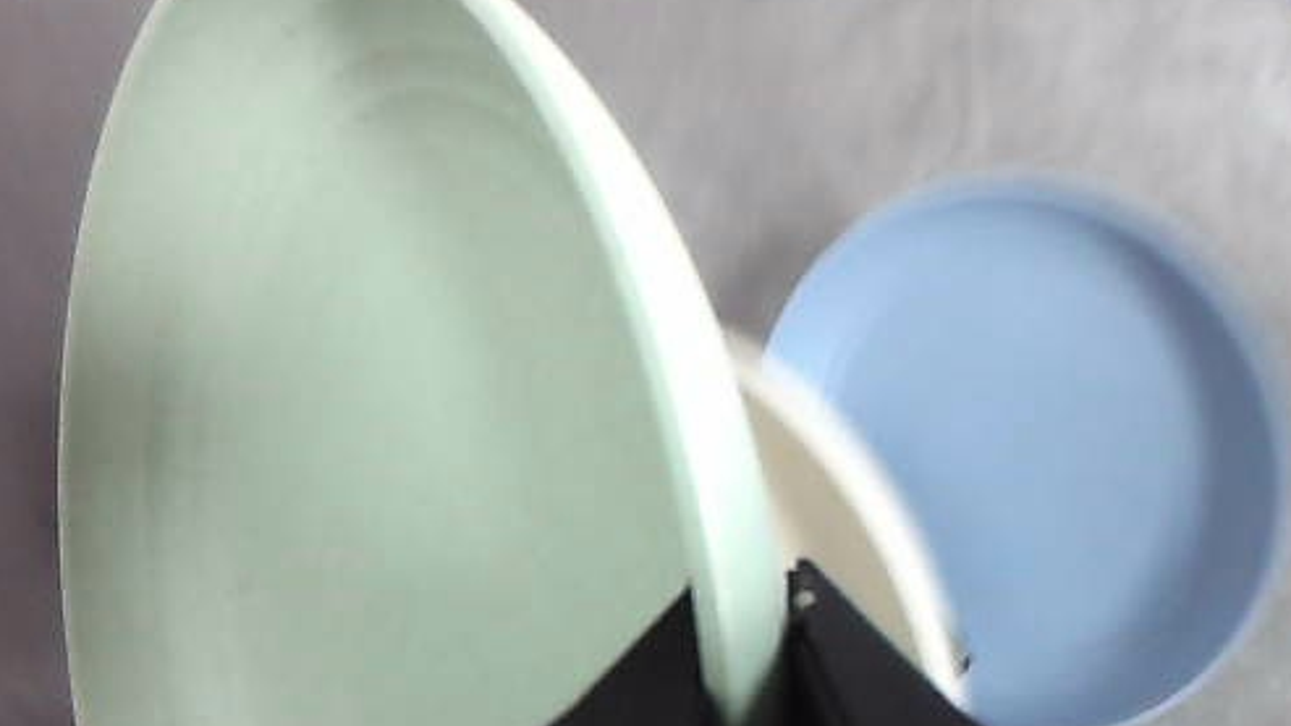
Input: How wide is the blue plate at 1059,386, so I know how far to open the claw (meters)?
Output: To fit around the blue plate at 1059,386, the fingers should spread 0.136 meters.
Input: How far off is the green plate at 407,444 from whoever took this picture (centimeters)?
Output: The green plate at 407,444 lies at roughly 18.0 centimeters from the camera.
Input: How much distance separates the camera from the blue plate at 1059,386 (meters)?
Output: Looking through the camera, the blue plate at 1059,386 is about 0.426 meters away.
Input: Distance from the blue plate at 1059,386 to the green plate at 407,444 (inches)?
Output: Going straight from the green plate at 407,444 to the blue plate at 1059,386 covers 11.6 inches.
